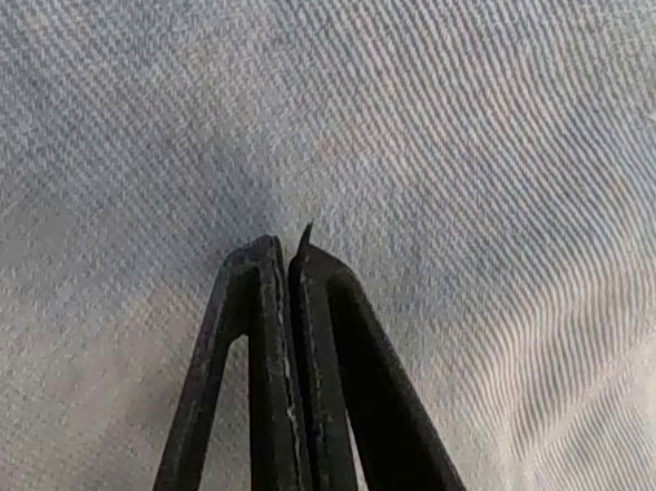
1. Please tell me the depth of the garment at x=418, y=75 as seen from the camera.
The z-distance from the camera to the garment at x=418, y=75 is 0.139 meters.
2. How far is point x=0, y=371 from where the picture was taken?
Looking through the camera, point x=0, y=371 is about 0.129 meters away.
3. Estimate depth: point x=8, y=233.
The distance from the camera to point x=8, y=233 comes out to 0.123 meters.
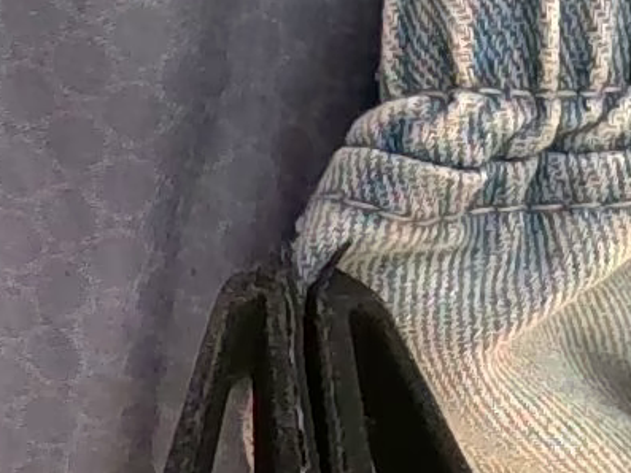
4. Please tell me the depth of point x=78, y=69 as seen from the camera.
The z-distance from the camera to point x=78, y=69 is 0.121 meters.
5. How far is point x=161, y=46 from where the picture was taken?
Looking through the camera, point x=161, y=46 is about 0.125 meters away.
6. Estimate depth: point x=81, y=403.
The distance from the camera to point x=81, y=403 comes out to 0.131 meters.
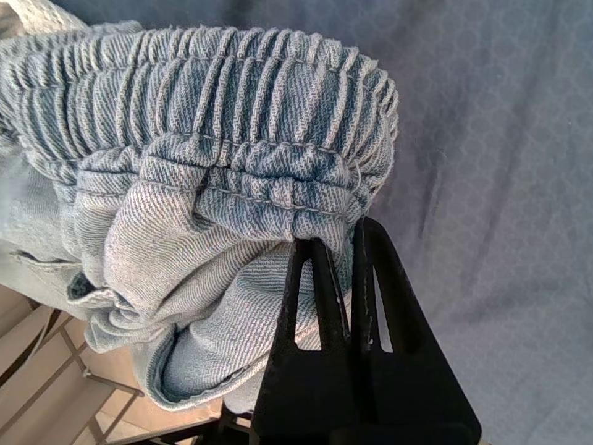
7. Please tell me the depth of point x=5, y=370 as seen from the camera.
The z-distance from the camera to point x=5, y=370 is 1.479 meters.
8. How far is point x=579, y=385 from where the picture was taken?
Looking through the camera, point x=579, y=385 is about 0.215 meters away.
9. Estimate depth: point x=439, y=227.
The distance from the camera to point x=439, y=227 comes out to 0.187 meters.
